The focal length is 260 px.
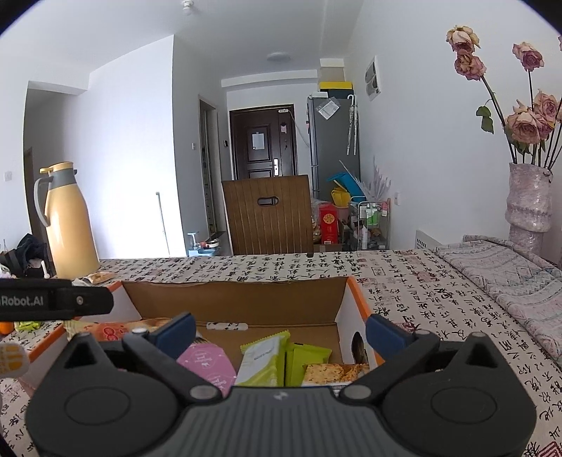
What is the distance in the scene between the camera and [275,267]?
541mm

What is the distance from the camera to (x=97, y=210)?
8.634 ft

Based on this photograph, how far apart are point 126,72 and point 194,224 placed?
6.999ft

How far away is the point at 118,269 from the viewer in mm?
591

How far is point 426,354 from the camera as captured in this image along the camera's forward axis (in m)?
0.071

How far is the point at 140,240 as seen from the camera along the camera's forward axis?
8.973 feet

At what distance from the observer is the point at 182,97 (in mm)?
2478

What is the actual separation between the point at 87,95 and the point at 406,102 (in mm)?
3547

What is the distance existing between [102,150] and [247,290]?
10.571 ft

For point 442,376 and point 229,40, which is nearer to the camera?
point 442,376

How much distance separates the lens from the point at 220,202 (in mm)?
3897

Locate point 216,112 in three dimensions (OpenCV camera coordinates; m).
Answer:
(-1.049, -2.258, 3.650)

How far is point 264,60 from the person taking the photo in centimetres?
316.5

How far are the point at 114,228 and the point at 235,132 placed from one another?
2786 mm

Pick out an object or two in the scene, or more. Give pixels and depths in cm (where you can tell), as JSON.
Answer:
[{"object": "pale green snack bar", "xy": [262, 359], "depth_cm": 22.1}, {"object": "pink packet", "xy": [207, 364], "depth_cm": 21.4}, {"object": "darker green packet", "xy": [307, 359]}, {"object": "cracker packet", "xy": [334, 373], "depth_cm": 18.2}]

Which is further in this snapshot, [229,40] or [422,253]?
[229,40]

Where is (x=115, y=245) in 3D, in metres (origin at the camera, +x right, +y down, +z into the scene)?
(-2.062, -0.111, 2.768)
